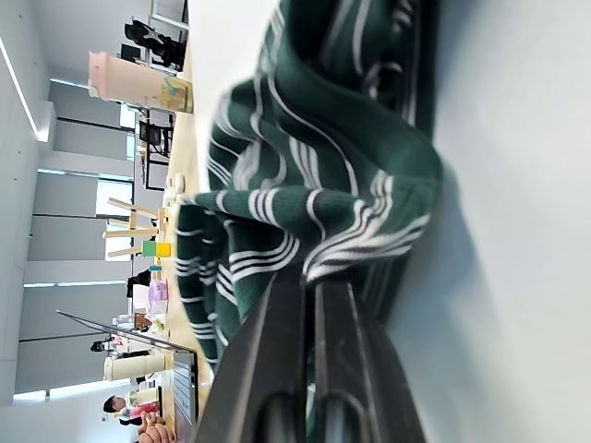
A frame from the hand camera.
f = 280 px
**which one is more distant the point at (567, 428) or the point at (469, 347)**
the point at (469, 347)

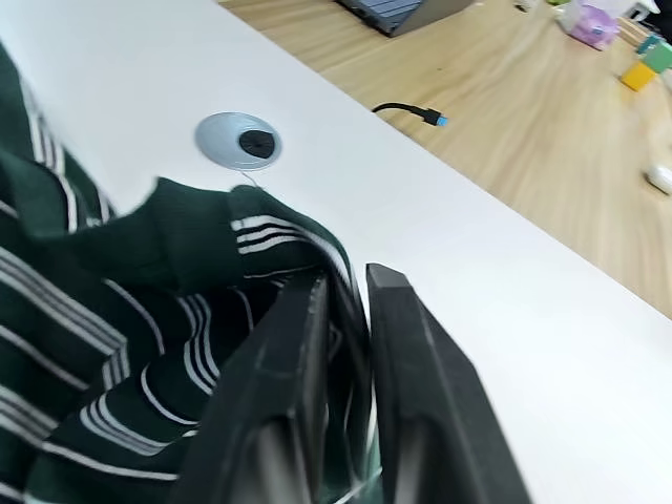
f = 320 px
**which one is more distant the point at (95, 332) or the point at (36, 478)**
the point at (95, 332)

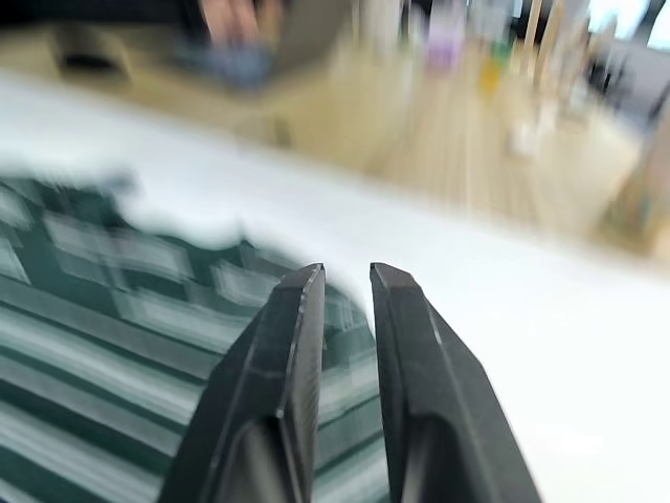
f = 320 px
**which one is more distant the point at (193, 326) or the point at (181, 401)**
the point at (193, 326)

